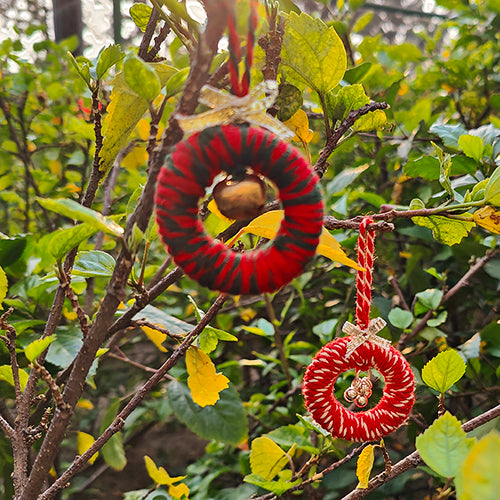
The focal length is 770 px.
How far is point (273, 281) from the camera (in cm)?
32.1
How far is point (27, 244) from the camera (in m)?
0.54
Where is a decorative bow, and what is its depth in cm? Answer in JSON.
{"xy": [237, 110], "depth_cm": 32.8}
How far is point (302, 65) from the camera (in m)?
0.41
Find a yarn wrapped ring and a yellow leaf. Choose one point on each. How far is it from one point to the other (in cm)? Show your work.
Yarn wrapped ring: pixel (233, 161), depth ≈ 31.4 cm
Yellow leaf: pixel (273, 226), depth ≈ 36.0 cm
Difference in the image plane ≈ 3.1 cm
Depth difference = 36.0 − 31.4 = 4.6 cm
Distance = √(difference in the image plane² + depth difference²) = √(3.1² + 4.6²) = 5.5 cm
